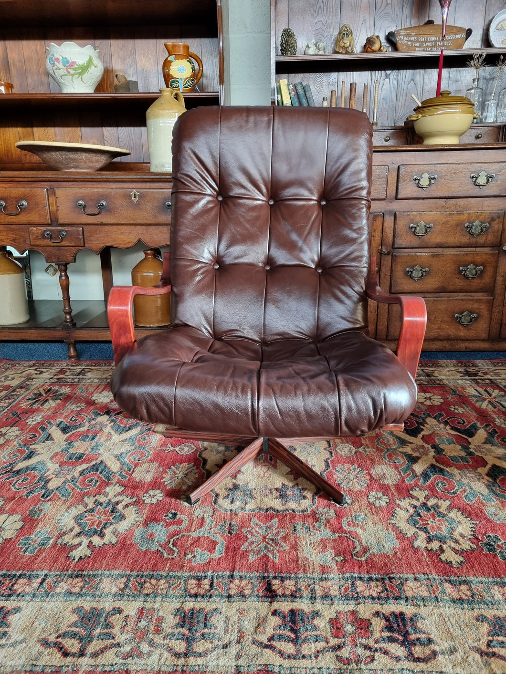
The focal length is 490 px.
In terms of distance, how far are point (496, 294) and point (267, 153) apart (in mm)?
1248

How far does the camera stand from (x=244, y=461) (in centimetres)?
132

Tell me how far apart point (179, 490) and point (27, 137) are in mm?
2126

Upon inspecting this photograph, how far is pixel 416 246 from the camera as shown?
6.83 ft

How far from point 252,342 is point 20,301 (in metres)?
1.46

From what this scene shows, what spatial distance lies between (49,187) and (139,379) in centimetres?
137

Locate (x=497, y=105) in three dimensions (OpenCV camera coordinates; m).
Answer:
(1.15, -1.09, 2.29)

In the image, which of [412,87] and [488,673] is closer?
[488,673]

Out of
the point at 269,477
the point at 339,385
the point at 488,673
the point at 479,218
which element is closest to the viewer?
the point at 488,673

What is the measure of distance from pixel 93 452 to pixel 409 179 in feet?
5.26

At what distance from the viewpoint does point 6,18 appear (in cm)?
226

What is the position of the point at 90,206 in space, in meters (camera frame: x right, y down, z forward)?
(-0.69, -0.55, 2.06)

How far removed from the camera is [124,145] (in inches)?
98.1

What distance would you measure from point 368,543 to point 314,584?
0.18 metres

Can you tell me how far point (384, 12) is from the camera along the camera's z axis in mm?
2270

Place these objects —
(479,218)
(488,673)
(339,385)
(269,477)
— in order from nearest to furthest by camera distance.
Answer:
1. (488,673)
2. (339,385)
3. (269,477)
4. (479,218)

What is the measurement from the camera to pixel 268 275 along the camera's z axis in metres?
1.55

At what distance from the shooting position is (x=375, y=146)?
1.99m

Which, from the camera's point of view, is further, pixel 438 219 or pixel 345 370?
pixel 438 219

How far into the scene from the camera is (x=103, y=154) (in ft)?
6.92

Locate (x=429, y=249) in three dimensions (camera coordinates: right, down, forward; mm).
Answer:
(757, -375, 2088)

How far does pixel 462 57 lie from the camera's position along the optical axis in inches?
87.7

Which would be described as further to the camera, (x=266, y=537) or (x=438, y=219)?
(x=438, y=219)
